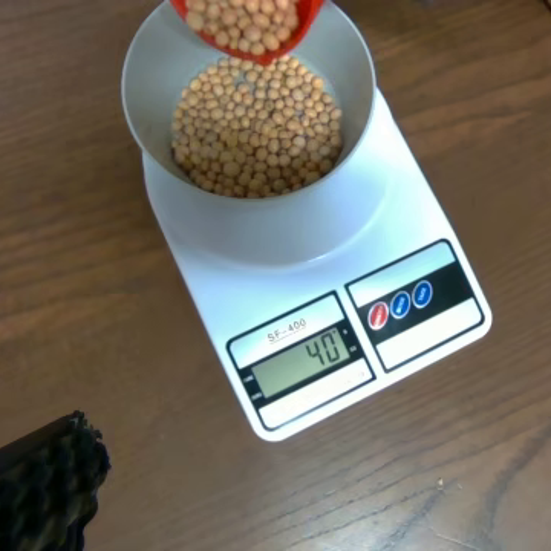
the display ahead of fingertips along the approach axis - 161 millimetres
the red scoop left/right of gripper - Left
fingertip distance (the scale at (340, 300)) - 189 millimetres
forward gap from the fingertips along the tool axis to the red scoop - 146 millimetres
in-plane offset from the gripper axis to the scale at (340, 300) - Right: 1 millimetre and down: 65 millimetres
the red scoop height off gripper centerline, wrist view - Up: 64 millimetres
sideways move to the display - Left: 10 millimetres
